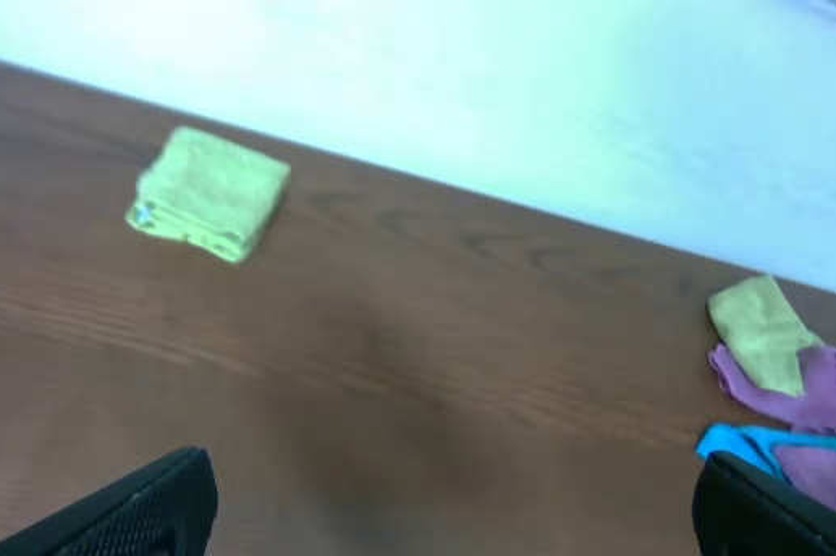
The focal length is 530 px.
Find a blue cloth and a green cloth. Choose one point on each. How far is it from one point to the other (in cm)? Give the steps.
Blue cloth: pixel (749, 442), depth ~ 61.0 cm
Green cloth: pixel (760, 328), depth ~ 70.9 cm
Offset in the image plane ~ 14.4 cm
Depth offset = 70.9 - 61.0 = 9.9 cm
Straight-line distance = sqrt(offset in the image plane**2 + depth offset**2) = sqrt(14.4**2 + 9.9**2) = 17.5 cm
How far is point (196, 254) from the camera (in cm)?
54.1
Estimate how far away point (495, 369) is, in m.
0.575
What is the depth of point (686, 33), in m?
0.613
